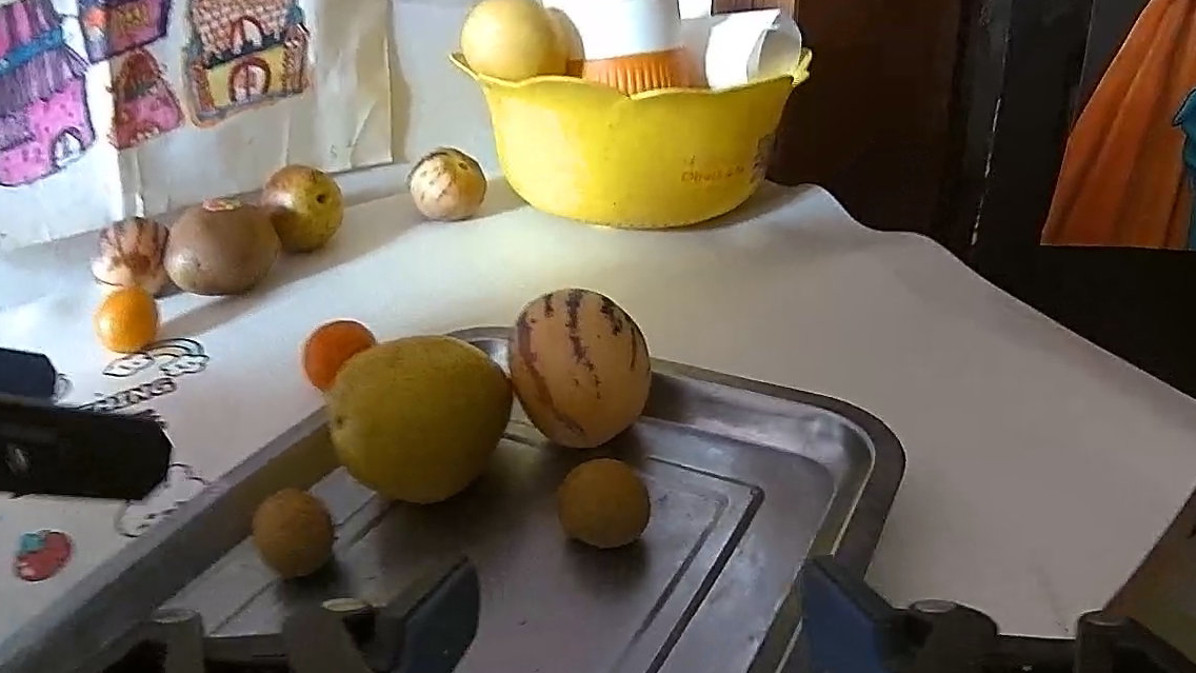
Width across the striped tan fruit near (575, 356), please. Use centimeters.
5 cm.
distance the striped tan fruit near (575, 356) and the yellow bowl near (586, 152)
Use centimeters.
19 cm.
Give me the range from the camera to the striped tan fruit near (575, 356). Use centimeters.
26 cm.
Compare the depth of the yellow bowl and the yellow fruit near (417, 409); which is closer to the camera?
The yellow fruit.
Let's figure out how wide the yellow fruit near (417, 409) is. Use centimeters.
6 cm.
